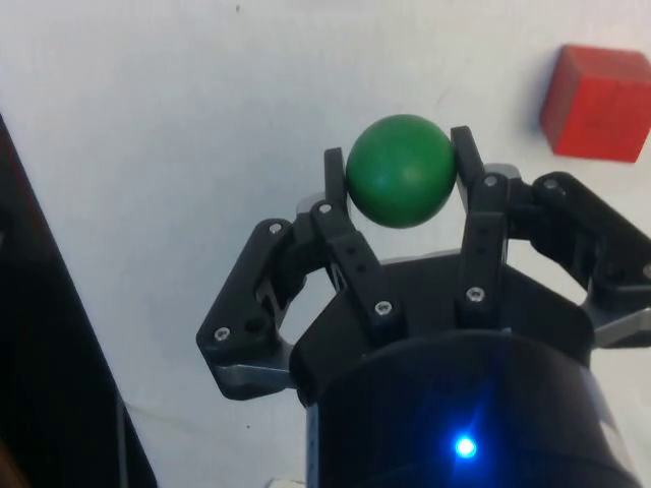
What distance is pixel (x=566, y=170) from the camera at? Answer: The distance from the camera to pixel (x=566, y=170) is 42.6 centimeters.
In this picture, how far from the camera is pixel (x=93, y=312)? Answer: The estimated depth of pixel (x=93, y=312) from the camera is 54.9 centimeters.
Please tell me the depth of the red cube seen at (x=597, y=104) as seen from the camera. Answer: The red cube seen at (x=597, y=104) has a depth from the camera of 34.5 centimeters.
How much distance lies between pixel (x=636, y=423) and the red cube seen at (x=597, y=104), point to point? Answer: In the real scene, pixel (x=636, y=423) and the red cube seen at (x=597, y=104) are separated by 35.5 centimeters, point to point.
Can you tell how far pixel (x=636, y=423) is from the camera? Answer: In this image, the depth of pixel (x=636, y=423) is roughly 57.2 centimeters.
